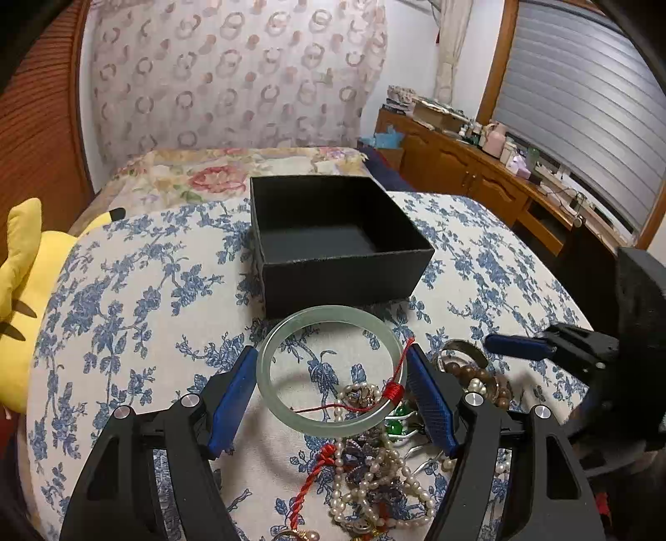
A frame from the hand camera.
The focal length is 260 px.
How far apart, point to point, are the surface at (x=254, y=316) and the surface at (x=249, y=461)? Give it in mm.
Roughly 105mm in a straight line.
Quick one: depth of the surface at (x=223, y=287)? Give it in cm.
Roughly 19.9cm.
